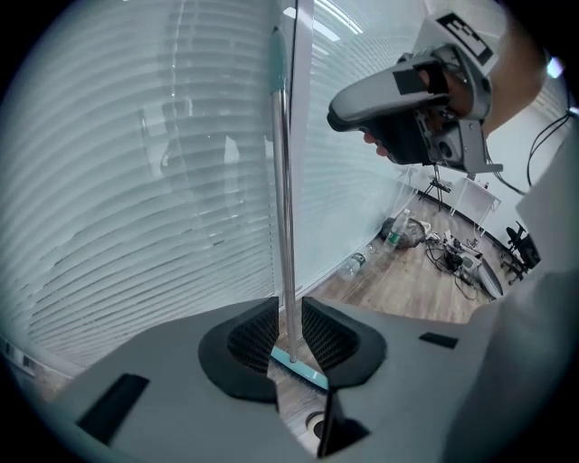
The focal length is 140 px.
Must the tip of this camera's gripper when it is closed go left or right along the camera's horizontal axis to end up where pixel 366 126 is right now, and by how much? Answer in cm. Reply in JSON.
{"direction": "right", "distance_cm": 7.0}

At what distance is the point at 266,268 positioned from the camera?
407 mm

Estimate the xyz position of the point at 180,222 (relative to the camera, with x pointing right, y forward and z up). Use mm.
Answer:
(-193, 204, 15)

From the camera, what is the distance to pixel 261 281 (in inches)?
16.73

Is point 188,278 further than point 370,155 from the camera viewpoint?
No

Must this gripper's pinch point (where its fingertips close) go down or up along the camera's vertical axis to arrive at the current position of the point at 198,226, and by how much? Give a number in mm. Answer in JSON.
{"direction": "up", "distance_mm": 61}

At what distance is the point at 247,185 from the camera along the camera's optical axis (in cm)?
25.3

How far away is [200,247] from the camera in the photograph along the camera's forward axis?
0.25 m

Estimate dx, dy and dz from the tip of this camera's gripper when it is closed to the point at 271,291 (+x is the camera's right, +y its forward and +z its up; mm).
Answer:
(-76, 382, -179)

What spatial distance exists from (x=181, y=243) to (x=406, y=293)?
103.4 cm

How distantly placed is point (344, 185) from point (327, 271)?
0.46 m

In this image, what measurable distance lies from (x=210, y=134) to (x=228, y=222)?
6.42 inches

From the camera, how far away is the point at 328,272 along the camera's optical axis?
70.0 cm

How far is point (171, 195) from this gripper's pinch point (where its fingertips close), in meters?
0.24

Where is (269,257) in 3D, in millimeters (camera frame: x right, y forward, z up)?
(-60, 391, -78)

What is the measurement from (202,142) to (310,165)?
0.23 metres

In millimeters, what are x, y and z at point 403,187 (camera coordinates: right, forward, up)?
(1069, 1032, 406)

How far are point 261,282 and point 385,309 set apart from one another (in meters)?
0.64

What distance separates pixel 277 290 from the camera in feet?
1.67

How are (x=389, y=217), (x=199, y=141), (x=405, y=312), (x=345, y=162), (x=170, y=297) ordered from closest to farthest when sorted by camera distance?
(x=199, y=141) → (x=170, y=297) → (x=345, y=162) → (x=405, y=312) → (x=389, y=217)

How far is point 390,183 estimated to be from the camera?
699mm

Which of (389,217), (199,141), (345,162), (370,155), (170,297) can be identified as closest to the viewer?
(199,141)

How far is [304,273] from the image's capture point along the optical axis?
54.4 cm

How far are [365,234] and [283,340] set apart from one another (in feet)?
2.56

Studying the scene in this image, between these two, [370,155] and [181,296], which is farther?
[370,155]

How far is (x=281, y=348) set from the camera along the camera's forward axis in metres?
0.42

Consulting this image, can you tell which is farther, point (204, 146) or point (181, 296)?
point (181, 296)
